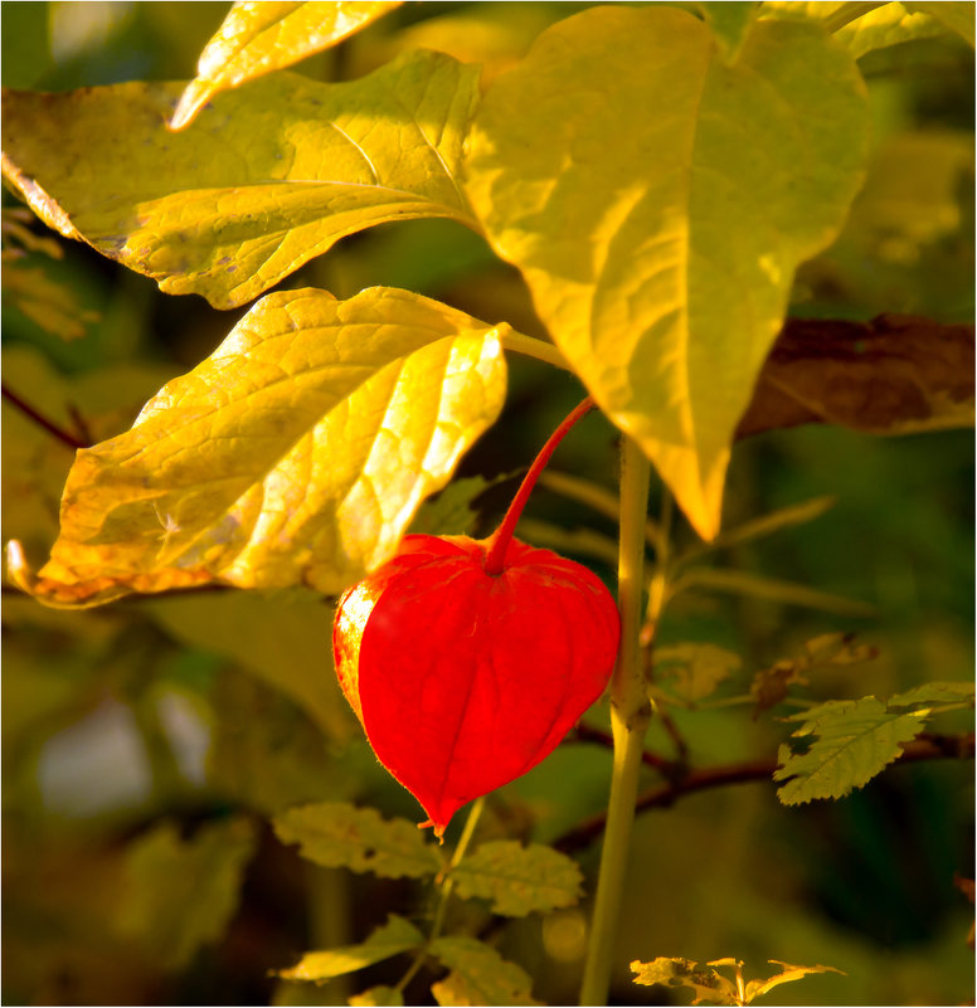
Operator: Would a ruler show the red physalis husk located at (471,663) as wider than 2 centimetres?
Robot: Yes
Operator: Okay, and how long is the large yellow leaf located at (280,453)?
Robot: Around 8.1 centimetres long.
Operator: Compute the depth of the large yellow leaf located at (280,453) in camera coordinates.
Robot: I'd say 26.1 centimetres.
